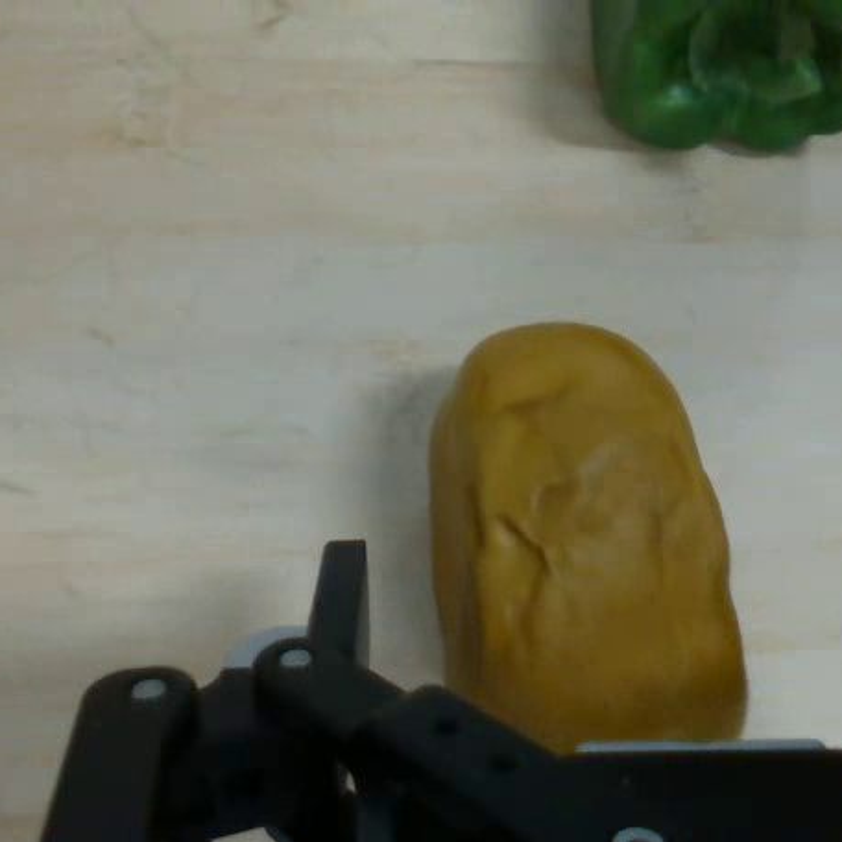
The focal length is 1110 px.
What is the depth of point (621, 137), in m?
0.267
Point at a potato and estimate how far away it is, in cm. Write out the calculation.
Pixel: (580, 549)
Edge pixels: (432, 559), (723, 519)
Apparent size = sqrt((723 - 432)**2 + (559 - 519)**2) = 294 px
Physical size ~ 5.1 cm
Depth = focal length * physical size / apparent size = 1110 * 5.1 / 294 = 19.3 cm
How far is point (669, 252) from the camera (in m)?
0.259
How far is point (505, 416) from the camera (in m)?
0.188
